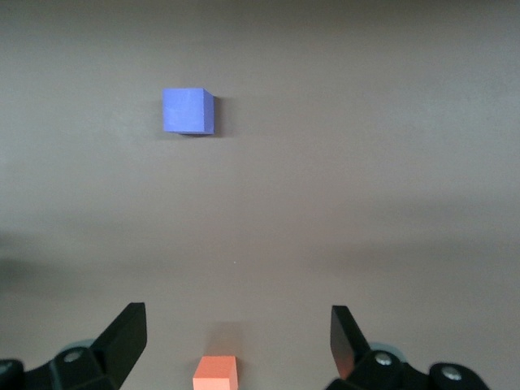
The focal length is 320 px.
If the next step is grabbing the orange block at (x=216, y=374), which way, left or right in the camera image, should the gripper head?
Left.

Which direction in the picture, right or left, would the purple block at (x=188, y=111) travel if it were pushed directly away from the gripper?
Left.

